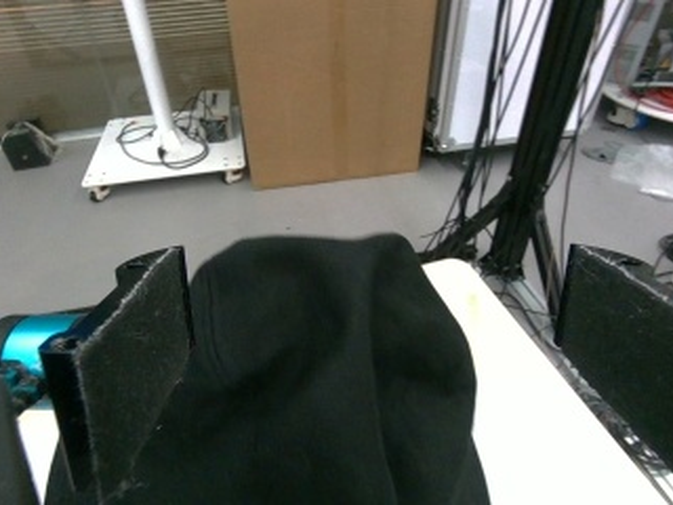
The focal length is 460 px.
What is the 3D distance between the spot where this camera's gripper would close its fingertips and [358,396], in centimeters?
6.7

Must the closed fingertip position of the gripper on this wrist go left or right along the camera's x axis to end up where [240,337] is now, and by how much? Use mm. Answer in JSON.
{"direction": "left", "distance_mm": 46}

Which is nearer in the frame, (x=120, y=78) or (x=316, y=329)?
(x=316, y=329)

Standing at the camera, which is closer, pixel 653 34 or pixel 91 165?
pixel 91 165

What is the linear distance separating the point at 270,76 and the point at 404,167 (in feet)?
2.292

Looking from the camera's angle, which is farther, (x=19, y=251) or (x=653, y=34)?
(x=653, y=34)

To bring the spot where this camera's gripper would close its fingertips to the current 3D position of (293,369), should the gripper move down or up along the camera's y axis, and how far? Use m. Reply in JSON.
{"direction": "down", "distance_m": 0.039}

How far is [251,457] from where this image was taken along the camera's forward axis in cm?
17.4

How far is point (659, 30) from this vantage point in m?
2.416

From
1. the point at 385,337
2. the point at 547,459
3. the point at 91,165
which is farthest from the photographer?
the point at 91,165

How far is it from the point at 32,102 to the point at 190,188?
105.1 centimetres

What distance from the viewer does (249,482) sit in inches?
6.77

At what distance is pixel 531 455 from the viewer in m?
0.408

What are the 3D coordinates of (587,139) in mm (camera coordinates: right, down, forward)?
(1261, -566, 2312)

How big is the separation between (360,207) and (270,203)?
0.367 m

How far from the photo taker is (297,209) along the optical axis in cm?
181.9

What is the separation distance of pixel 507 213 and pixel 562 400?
97.2 centimetres

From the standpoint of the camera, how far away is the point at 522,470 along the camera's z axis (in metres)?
0.396

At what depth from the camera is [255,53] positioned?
5.368 feet

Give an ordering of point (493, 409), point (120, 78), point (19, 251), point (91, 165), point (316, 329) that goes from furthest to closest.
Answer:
point (120, 78) → point (91, 165) → point (19, 251) → point (493, 409) → point (316, 329)

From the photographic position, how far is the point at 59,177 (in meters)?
2.043

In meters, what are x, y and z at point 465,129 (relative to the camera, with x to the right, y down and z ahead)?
(0.556, -0.531, 1.982)

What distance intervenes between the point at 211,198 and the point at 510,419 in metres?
1.650

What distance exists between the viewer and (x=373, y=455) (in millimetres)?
161

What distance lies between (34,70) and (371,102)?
1.652 meters

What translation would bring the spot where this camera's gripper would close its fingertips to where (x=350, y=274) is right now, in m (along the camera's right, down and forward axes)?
(-0.001, 0.002, 0.068)

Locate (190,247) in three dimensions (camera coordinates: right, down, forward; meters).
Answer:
(-0.528, -0.019, 1.638)
